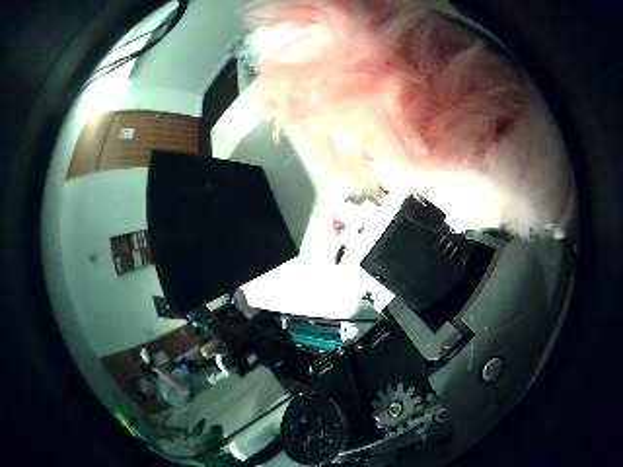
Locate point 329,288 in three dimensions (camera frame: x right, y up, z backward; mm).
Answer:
(51, -141, -335)

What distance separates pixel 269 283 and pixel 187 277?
0.31 m

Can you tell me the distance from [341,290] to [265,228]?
22.2 centimetres

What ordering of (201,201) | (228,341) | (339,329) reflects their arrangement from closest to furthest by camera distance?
(201,201) → (339,329) → (228,341)

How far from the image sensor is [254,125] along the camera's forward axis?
386mm

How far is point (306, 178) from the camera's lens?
32.4 centimetres

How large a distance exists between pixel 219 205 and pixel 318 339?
0.52 metres

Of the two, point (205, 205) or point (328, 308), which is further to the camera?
point (328, 308)

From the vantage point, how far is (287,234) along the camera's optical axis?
360 millimetres

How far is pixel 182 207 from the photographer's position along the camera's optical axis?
18.3cm

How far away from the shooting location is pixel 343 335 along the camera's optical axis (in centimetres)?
37.3

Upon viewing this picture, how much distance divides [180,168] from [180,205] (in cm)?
7.7

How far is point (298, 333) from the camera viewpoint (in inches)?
19.15

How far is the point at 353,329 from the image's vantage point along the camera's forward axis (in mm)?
355

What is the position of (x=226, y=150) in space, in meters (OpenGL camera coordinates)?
(-0.311, 0.303, -0.472)

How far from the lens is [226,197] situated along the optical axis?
261 millimetres

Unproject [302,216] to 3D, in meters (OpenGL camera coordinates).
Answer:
(-0.014, 0.031, -0.345)

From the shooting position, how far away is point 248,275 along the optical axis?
0.24 metres

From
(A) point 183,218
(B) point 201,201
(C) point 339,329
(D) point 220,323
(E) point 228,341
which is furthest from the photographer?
(D) point 220,323

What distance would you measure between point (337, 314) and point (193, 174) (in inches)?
17.31

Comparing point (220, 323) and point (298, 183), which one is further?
point (220, 323)

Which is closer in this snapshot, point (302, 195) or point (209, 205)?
point (209, 205)
